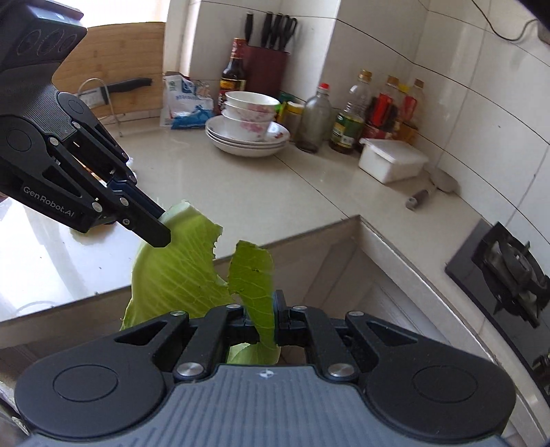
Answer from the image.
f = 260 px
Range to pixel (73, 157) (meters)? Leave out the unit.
0.11
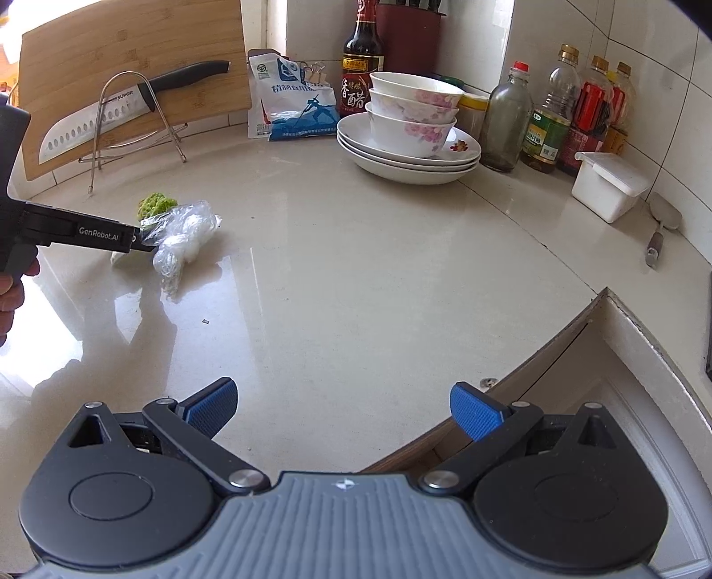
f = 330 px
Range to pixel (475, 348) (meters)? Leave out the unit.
0.22
